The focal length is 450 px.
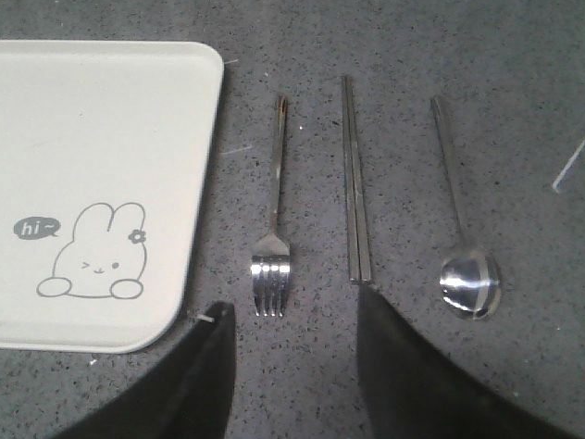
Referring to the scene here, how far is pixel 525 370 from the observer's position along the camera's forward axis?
0.860 feet

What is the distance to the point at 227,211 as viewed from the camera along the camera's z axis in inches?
12.63

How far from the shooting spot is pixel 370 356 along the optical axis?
0.10 meters

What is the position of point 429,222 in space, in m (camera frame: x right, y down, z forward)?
(0.093, 0.002, 0.311)

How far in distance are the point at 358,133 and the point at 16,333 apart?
10.53 inches

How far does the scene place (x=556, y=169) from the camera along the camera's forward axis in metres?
0.33

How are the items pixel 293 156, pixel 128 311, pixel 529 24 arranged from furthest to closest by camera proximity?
pixel 529 24, pixel 293 156, pixel 128 311

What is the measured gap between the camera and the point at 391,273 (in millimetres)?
294

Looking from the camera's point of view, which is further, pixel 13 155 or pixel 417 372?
pixel 13 155

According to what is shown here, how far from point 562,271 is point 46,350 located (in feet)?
1.04

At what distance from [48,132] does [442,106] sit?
1.028 feet

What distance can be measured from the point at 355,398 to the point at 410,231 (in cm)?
11.4

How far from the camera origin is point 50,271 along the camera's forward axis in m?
0.30

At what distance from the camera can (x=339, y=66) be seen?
392mm

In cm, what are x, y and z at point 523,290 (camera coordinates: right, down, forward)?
(14.2, 4.3, 28.5)

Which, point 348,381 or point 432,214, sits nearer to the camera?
point 348,381

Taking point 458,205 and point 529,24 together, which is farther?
point 529,24

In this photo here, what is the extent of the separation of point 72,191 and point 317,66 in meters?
0.22

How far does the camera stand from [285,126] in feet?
1.18

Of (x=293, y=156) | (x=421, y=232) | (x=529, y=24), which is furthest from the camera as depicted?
(x=529, y=24)

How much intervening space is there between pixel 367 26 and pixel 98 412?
0.42m

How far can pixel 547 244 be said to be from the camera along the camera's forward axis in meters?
0.30

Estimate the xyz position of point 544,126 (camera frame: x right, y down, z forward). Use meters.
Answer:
(0.192, -0.071, 0.350)
